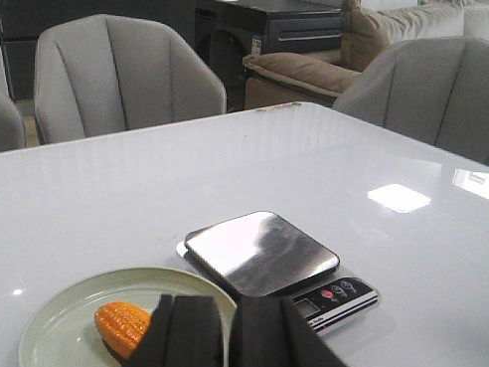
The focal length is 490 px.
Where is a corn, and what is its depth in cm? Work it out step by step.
Pixel: (121, 322)
Endpoints: (106, 343), (132, 304)
Size in the image = √((132 − 106)² + (343 − 304)²) = 47 px
True size ≈ 4.0 cm
Depth = focal length × true size ÷ size in the image = 490 × 4.0 ÷ 47 = 41.7 cm
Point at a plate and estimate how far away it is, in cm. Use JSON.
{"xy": [66, 363], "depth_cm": 42.6}
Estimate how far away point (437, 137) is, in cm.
116.0
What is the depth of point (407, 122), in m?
1.174
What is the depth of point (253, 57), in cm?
207.1
